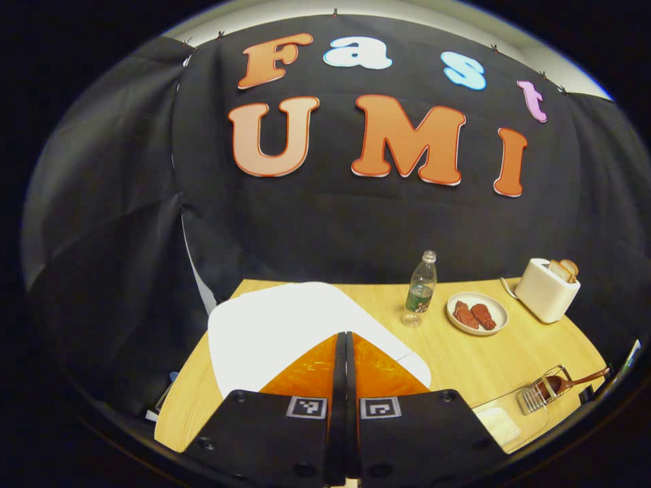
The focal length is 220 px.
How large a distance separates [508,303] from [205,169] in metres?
1.27

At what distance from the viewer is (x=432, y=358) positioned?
38.8 centimetres

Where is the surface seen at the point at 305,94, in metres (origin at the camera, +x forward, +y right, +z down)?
(0.541, -0.078, -0.546)

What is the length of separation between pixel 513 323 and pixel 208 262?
47.75 inches

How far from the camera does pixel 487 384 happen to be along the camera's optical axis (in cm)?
27.3

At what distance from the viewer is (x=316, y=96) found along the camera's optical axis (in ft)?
1.77

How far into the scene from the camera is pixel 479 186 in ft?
1.85

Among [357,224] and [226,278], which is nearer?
[357,224]

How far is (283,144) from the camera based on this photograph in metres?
0.63

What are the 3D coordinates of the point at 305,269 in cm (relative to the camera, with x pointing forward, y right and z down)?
(79.2, -7.5, 10.6)

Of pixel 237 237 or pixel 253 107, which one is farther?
pixel 237 237

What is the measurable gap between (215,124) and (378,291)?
933 mm

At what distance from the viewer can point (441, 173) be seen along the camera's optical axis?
0.57 meters

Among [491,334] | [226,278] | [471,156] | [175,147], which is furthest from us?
[226,278]

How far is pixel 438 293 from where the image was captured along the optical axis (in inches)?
25.04

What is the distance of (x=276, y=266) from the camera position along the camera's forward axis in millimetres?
819

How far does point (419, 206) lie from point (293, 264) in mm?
499

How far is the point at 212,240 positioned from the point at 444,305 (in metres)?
0.93

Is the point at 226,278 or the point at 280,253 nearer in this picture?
the point at 280,253

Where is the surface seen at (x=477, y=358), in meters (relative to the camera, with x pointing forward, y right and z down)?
(0.357, 0.357, 0.316)

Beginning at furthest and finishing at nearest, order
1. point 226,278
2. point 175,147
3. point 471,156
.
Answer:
1. point 226,278
2. point 175,147
3. point 471,156

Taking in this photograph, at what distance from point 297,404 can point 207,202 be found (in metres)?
0.90

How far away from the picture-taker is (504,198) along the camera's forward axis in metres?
0.56
